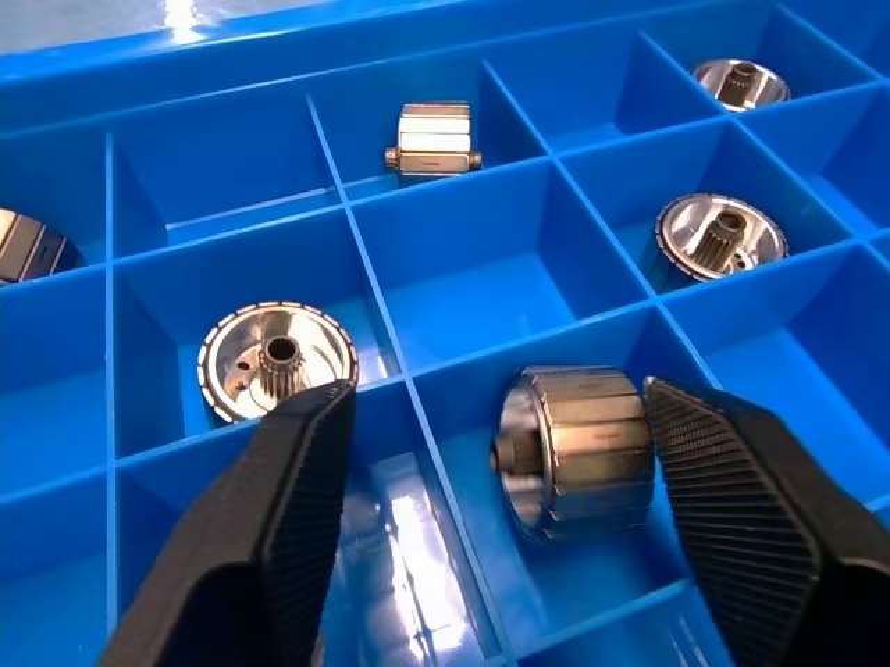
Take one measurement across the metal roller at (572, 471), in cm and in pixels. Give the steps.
Real size ≈ 3.3 cm
Opposite edges: (572, 367), (572, 537)
Apparent size = 537 − 367 = 170 px
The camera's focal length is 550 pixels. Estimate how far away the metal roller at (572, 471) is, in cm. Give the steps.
Distance = focal length × real size ÷ apparent size = 550 × 3.3 ÷ 170 = 10.7 cm
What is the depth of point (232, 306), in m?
0.145
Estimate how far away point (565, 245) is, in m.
0.154
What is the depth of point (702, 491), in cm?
8.2
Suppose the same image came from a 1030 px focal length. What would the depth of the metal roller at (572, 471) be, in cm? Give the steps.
Distance = focal length × real size ÷ apparent size = 1030 × 3.3 ÷ 170 = 20.0 cm
